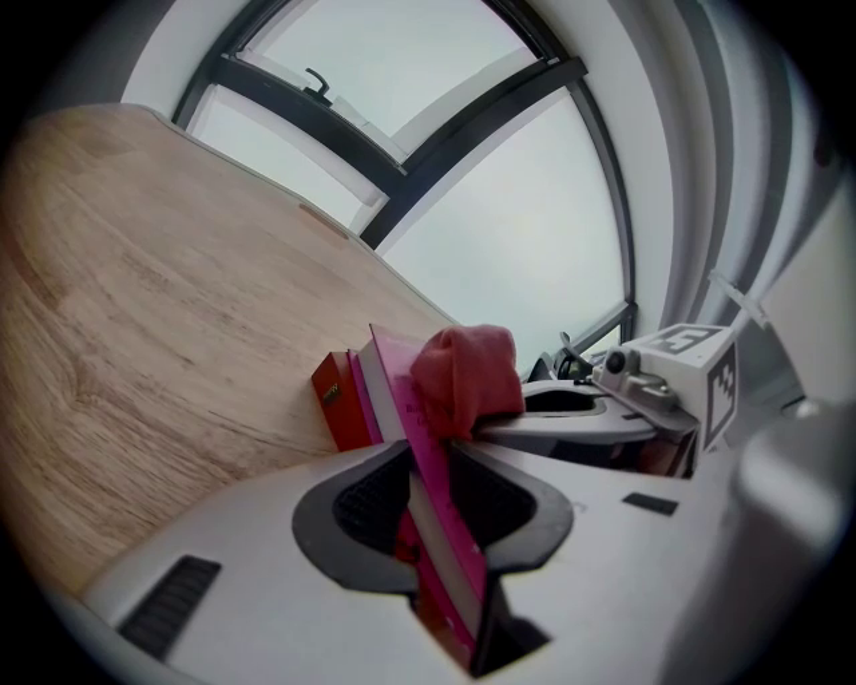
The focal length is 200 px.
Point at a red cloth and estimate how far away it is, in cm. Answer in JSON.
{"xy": [464, 375], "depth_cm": 10.2}
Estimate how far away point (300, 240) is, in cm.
24.5
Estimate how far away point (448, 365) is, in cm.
10.9
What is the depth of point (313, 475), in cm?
6.7
